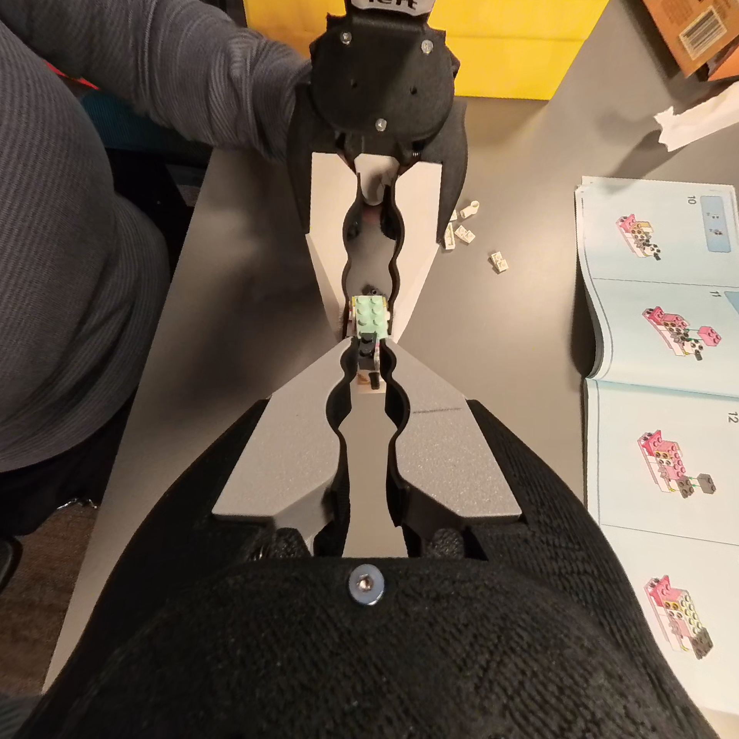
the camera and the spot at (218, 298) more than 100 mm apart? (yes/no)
Yes.

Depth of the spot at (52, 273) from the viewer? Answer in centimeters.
22.1 cm.

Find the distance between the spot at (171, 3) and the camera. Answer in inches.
9.8 in.

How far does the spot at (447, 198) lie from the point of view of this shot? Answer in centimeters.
16.7 cm.

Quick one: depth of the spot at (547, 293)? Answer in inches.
10.1 in.

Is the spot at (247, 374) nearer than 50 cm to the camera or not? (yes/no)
Yes.

